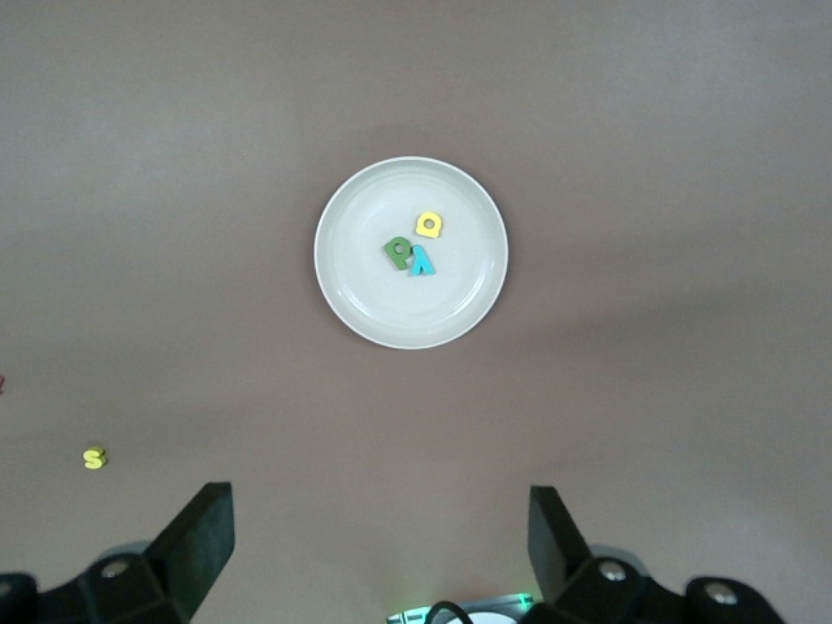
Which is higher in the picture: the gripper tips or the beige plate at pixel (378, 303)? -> the beige plate at pixel (378, 303)
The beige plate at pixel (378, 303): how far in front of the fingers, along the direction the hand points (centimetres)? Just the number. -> 38.8
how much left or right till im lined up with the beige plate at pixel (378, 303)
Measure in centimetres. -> 2.9 left
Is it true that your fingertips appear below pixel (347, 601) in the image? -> no
